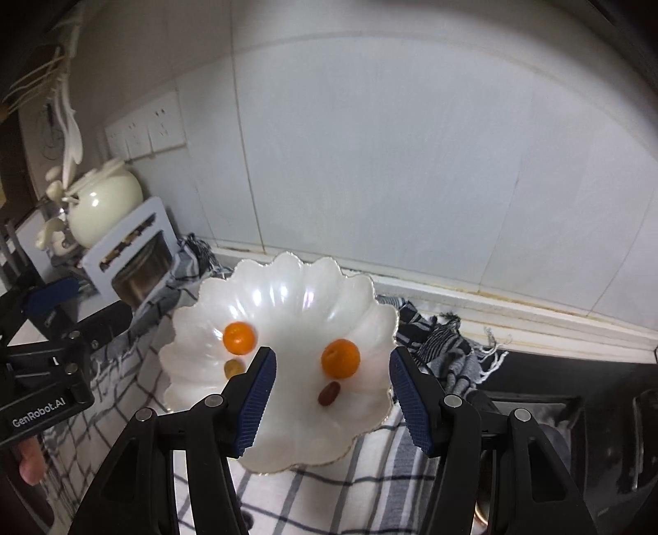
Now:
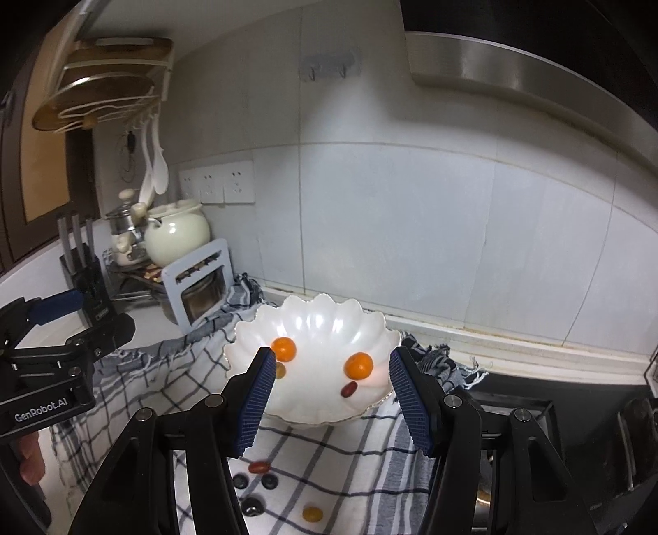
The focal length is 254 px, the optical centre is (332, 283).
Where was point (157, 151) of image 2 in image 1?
[69, 115]
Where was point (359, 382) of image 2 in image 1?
[342, 382]
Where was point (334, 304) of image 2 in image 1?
[303, 266]
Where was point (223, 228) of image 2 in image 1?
[157, 183]
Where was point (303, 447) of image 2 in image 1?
[277, 478]
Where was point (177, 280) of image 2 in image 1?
[103, 265]
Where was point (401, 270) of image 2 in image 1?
[394, 215]
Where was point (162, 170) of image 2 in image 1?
[76, 135]
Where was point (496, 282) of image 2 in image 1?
[526, 237]
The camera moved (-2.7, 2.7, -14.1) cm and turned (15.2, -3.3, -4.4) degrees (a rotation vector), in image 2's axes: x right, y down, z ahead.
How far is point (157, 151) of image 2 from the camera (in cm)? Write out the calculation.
In image 1: (69, 115)
Lens distortion: too large to triangulate
Depth ≈ 39.3 cm
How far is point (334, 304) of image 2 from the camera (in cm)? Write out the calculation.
In image 1: (303, 266)
Lens distortion: small
Corrected for the turn = (303, 266) rotated by (-15.2, 3.3, 4.4) degrees = (316, 332)
Parallax in y = 332 − 304 = 28 px
Pixels from centre = 332 − 283 = 49 px
Depth = (focal length × move down − pixels from centre × move ahead) / parallax = (254 × 2.7 − 49 × (-14.1)) / 28 = (685.8 − (-690.9)) / 28 = 1376.7 / 28 = 49.2 cm
